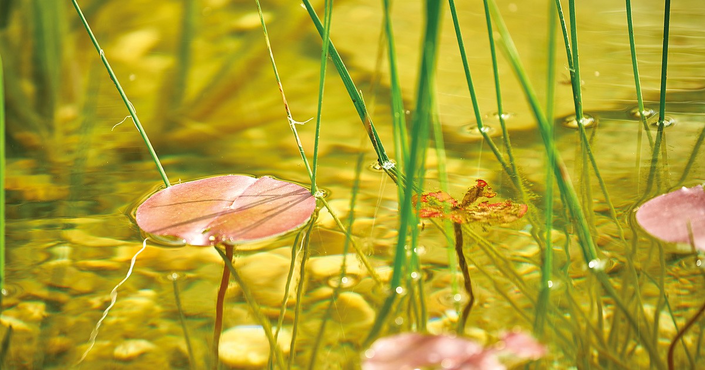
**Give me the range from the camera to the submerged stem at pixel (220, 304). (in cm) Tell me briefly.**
60 centimeters from the camera.

